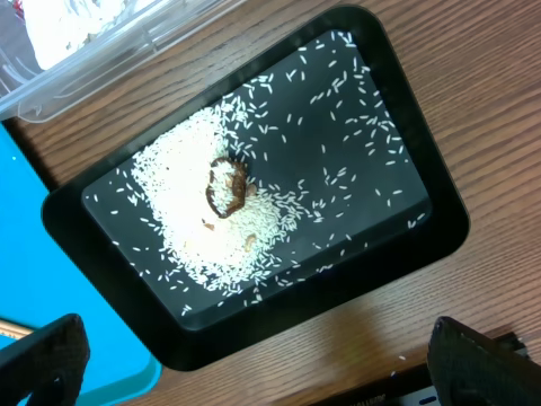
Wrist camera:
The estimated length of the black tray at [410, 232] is twenty-seven centimetres.
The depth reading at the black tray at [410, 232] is thirty centimetres.
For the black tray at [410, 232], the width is nineteen centimetres.
